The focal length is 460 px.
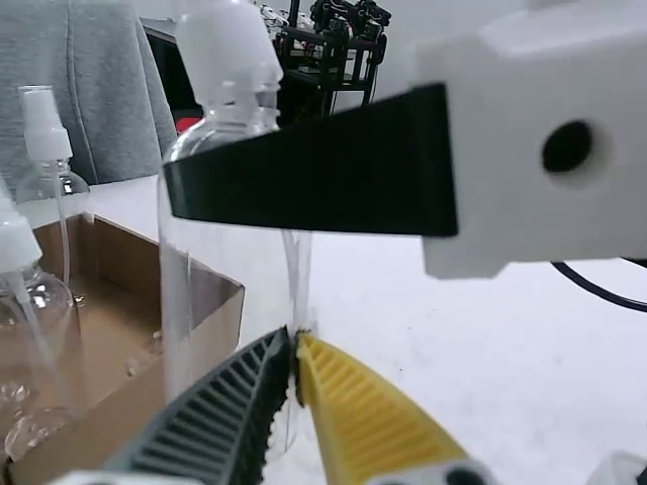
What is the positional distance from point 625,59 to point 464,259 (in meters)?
0.03

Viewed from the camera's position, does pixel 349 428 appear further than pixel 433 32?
No

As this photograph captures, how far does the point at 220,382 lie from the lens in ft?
0.32

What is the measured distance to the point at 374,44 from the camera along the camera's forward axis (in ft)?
6.02

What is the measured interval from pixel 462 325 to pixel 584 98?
1.107 feet

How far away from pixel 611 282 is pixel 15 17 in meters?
0.60

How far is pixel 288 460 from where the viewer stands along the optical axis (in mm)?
244

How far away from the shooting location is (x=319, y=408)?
10.2 cm

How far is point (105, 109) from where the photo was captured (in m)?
0.48

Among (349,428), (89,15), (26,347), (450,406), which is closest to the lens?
(349,428)

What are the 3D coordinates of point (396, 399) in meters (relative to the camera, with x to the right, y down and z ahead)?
(0.016, 0.035, 0.100)

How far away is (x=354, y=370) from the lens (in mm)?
111

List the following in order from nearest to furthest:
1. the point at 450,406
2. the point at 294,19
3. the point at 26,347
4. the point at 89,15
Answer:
the point at 26,347 → the point at 450,406 → the point at 89,15 → the point at 294,19

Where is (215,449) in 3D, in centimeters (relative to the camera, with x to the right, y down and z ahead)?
(-2.0, 3.7, 8.3)

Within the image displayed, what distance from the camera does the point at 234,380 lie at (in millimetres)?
100

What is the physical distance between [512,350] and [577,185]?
32.7 cm

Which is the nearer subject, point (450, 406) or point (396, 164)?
point (396, 164)

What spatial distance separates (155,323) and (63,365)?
10.8 centimetres

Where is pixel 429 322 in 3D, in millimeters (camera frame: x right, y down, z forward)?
(84, 65, 369)

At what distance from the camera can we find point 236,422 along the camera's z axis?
0.293 feet

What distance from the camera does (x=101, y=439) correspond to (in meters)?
0.21

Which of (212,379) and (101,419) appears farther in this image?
(101,419)

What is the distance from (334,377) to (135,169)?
0.47 metres
